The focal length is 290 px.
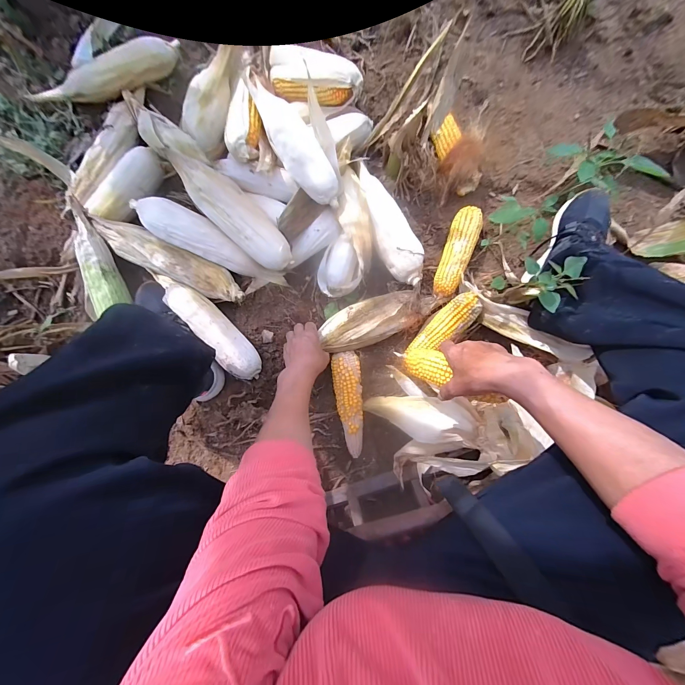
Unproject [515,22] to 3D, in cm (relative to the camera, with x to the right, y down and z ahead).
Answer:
(39.0, -72.1, 66.2)

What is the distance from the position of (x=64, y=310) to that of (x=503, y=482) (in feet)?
2.710

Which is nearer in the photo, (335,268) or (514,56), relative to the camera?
(335,268)

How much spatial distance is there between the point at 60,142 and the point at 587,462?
1.039m

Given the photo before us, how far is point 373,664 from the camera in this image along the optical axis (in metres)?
0.157

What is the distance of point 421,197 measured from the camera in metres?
0.638

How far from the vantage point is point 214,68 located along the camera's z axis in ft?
1.865

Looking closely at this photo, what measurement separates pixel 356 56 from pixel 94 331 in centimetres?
78.8

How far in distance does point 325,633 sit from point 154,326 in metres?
0.392

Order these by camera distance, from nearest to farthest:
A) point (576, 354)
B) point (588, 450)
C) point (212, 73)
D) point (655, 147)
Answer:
point (588, 450) < point (576, 354) < point (212, 73) < point (655, 147)

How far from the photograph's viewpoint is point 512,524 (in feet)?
1.041

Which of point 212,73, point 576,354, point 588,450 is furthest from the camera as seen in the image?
point 212,73

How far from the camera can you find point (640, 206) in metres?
0.603

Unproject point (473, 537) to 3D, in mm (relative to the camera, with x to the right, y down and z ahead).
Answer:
(146, 218, 328)

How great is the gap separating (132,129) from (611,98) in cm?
102.7

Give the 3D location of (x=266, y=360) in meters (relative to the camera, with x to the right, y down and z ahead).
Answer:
(-0.149, 0.036, 0.578)

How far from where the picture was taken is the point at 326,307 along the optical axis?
0.634m

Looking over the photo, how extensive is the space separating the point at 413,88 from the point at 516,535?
67.4 centimetres

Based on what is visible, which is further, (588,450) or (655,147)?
(655,147)

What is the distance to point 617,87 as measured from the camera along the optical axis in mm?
652

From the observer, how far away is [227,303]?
0.585 m

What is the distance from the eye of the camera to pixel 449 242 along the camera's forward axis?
0.611 m

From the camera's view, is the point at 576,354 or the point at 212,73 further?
the point at 212,73
